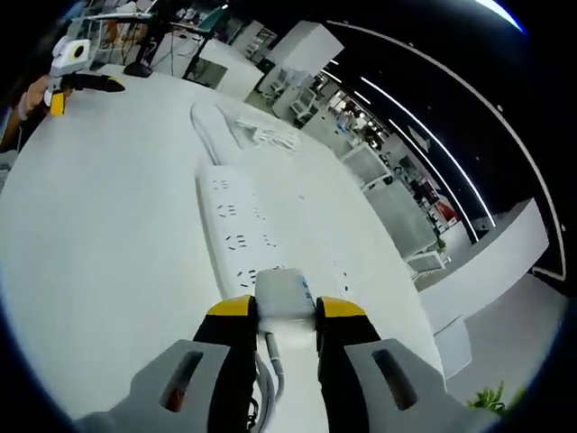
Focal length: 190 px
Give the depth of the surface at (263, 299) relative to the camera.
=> 10.3 centimetres.
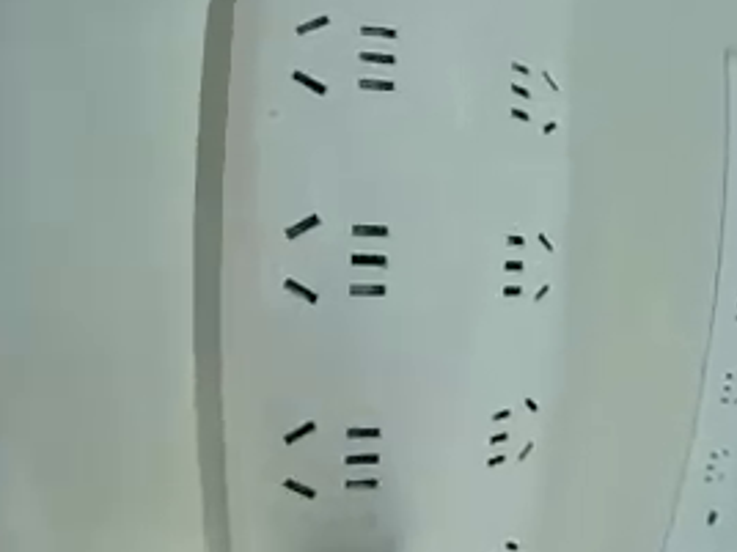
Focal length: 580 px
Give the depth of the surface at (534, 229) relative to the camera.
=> 14.7 centimetres.
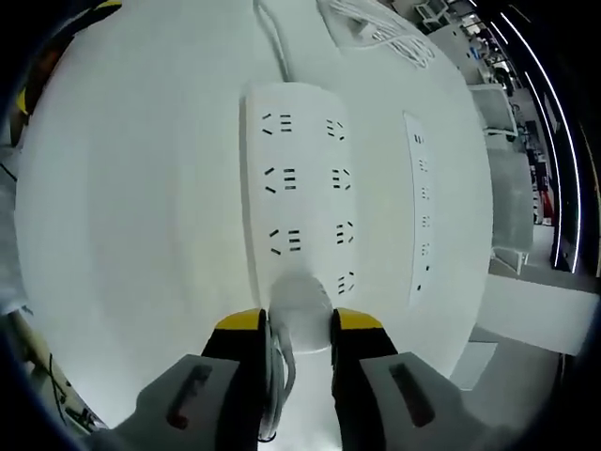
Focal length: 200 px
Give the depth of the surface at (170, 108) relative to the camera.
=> 12.4 centimetres.
